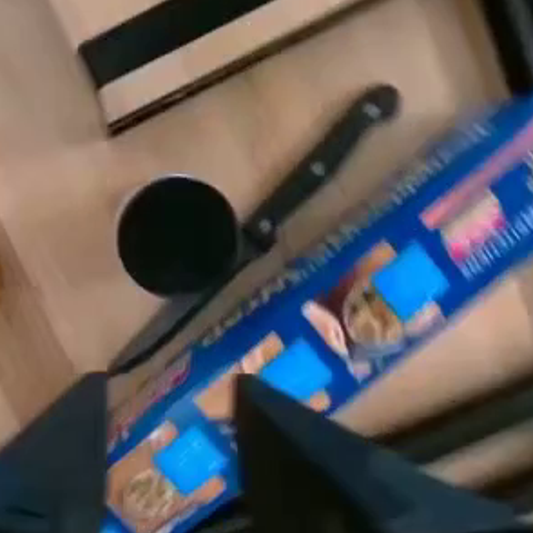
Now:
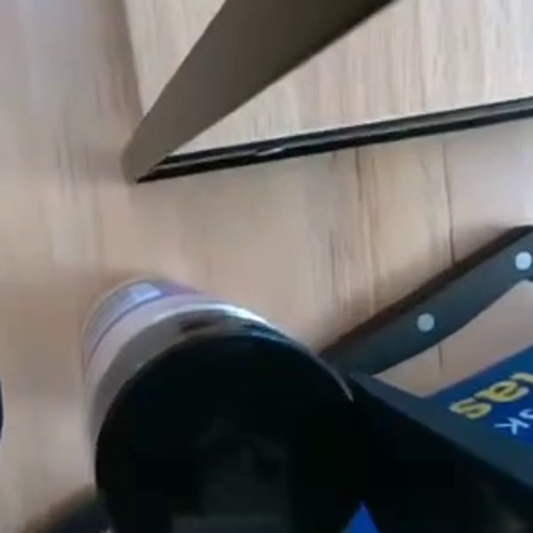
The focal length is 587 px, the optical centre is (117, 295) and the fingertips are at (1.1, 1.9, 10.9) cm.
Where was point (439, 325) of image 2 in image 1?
[327, 168]
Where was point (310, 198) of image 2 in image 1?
[225, 112]
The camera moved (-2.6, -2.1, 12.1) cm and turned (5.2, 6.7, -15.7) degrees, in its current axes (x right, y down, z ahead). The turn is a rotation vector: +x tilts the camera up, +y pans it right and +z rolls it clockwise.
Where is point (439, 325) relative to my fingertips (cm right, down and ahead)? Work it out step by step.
Same point in image 1: (327, 168)
Lens distortion: small
Without the rotation = (327, 168) rotated by (-5.2, -6.7, 15.7) degrees = (269, 275)
Disparity in x = 269 - 439 = -170 px
Pixels from centre = 269 - 117 = 152 px
Depth = (focal length × move right - pixels from centre × move ahead) / disparity = (587 × (-2.6) - 152 × 12.1) / (-170) = (-1526.2 - 1839.2) / (-170) = -3365.4 / (-170) = 19.8 cm
Right of the camera = (x - centre x) × depth / focal length = (439 - 117) × 19.8 / 587 = 10.9 cm
Down from the camera = (y - centre y) × depth / focal length = (325 - 295) × 19.8 / 587 = 1.0 cm
From the fingertips = (right, down, depth) - fingertips = (10.9, 1.0, 19.8) - (1.1, 1.9, 10.9) = (9.8, -0.9, 8.9) cm
Would the fingertips close on that exact spot? no
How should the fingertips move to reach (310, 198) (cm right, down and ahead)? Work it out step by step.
Same point in image 1: (225, 112)
Lens distortion: small
Without the rotation = (225, 112) rotated by (-5.2, -6.7, 15.7) degrees = (191, 196)
Disparity in x = 191 - 310 = -119 px
Pixels from centre = 191 - 117 = 74 px
Depth = (focal length × move right - pixels from centre × move ahead) / disparity = (587 × (-2.6) - 74 × 12.1) / (-119) = (-1526.2 - 895.4) / (-119) = -2421.6 / (-119) = 20.3 cm
Right of the camera = (x - centre x) × depth / focal length = (310 - 117) × 20.3 / 587 = 6.7 cm
Down from the camera = (y - centre y) × depth / focal length = (198 - 295) × 20.3 / 587 = -3.4 cm
From the fingertips = (right, down, depth) - fingertips = (6.7, -3.4, 20.3) - (1.1, 1.9, 10.9) = (5.6, -5.3, 9.4) cm
Would the fingertips close on that exact spot? no
